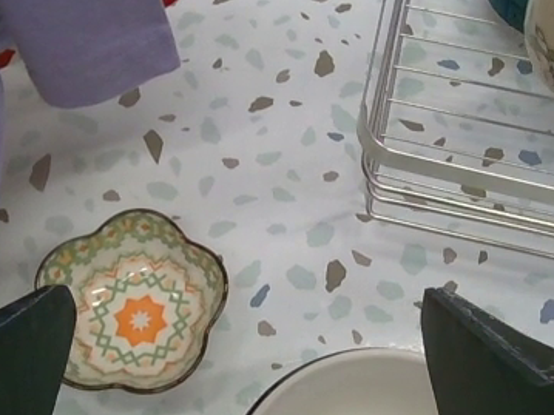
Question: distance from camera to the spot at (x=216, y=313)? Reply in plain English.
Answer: The camera is separated from the spot at (x=216, y=313) by 30.3 centimetres.

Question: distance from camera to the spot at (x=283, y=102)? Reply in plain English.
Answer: The camera is separated from the spot at (x=283, y=102) by 41.8 centimetres.

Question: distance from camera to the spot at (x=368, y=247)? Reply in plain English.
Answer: The camera is separated from the spot at (x=368, y=247) by 36.8 centimetres.

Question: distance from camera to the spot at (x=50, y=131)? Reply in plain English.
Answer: The camera is separated from the spot at (x=50, y=131) by 40.1 centimetres.

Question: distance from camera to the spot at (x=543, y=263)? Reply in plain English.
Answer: The camera is separated from the spot at (x=543, y=263) by 36.6 centimetres.

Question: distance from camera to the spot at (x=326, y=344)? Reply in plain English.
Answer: The camera is separated from the spot at (x=326, y=344) by 33.9 centimetres.

